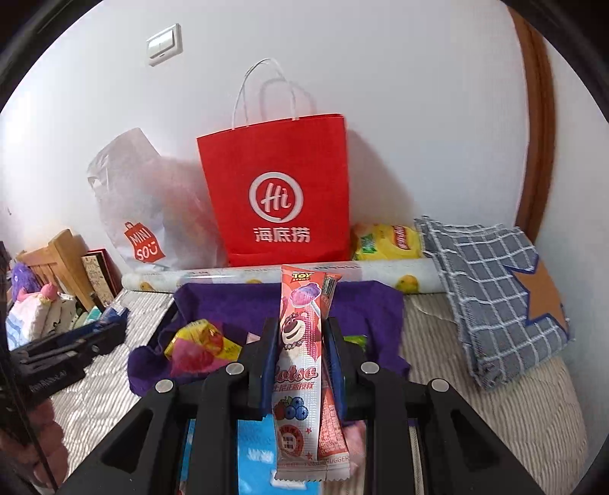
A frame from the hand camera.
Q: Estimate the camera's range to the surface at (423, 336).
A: 29.3 cm
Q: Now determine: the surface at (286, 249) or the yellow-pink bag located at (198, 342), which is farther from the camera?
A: The surface at (286, 249)
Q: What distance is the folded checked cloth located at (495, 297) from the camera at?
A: 27.0 cm
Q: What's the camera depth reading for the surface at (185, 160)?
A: 42.7 cm
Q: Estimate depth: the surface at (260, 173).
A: 33.1 cm
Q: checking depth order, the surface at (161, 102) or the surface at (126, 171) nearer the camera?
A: The surface at (126, 171)
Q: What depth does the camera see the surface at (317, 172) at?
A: 31.5 cm
